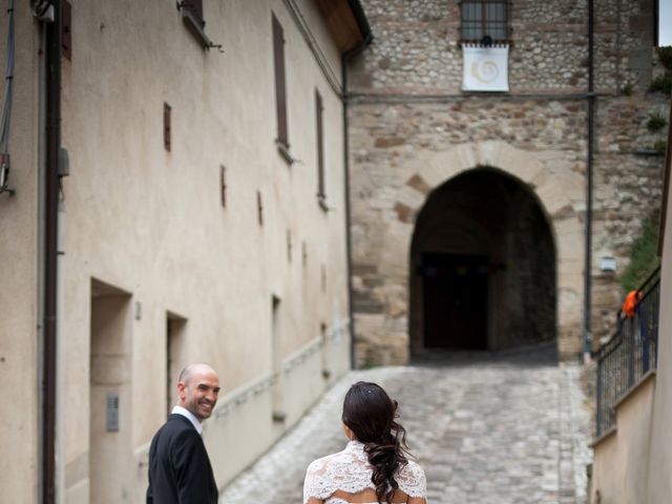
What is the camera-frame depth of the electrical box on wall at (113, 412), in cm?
821.9
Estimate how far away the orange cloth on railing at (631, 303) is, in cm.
905.5
